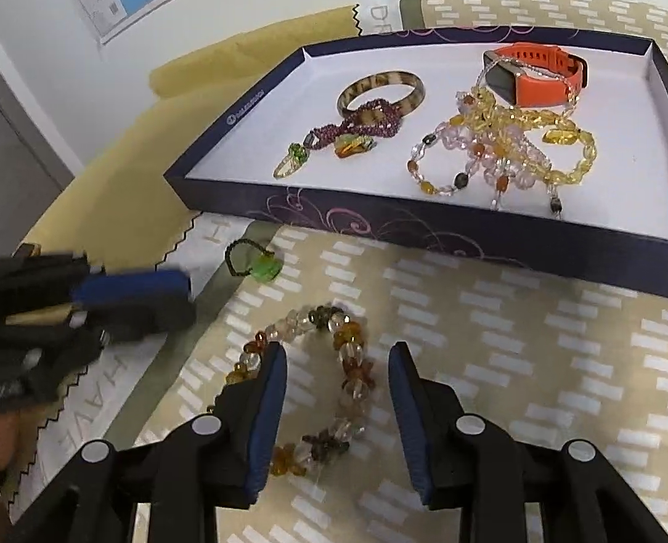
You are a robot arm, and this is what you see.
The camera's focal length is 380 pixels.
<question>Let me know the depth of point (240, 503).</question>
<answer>Roughly 6.7 centimetres</answer>
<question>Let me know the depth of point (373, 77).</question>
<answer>Roughly 25.7 centimetres</answer>
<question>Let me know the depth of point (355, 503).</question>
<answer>Roughly 10.7 centimetres</answer>
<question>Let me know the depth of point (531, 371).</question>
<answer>Roughly 11.3 centimetres</answer>
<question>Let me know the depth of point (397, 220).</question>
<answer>Roughly 15.1 centimetres</answer>
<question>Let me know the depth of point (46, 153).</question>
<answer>Roughly 108.3 centimetres</answer>
